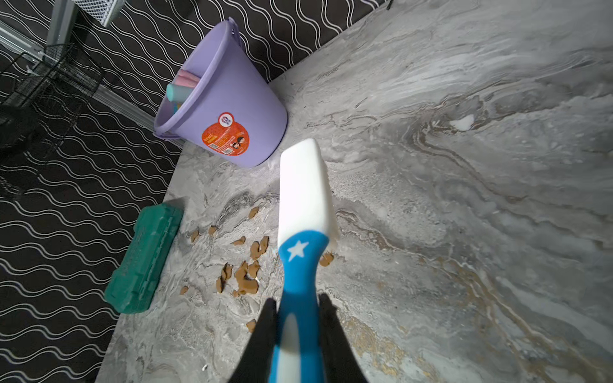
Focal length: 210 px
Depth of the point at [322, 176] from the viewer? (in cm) 14.3 centimeters
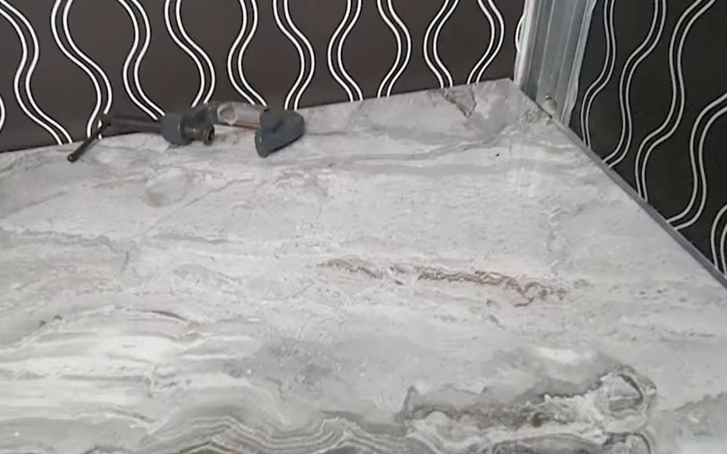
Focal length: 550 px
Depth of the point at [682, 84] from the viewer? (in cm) 38.1 centimeters
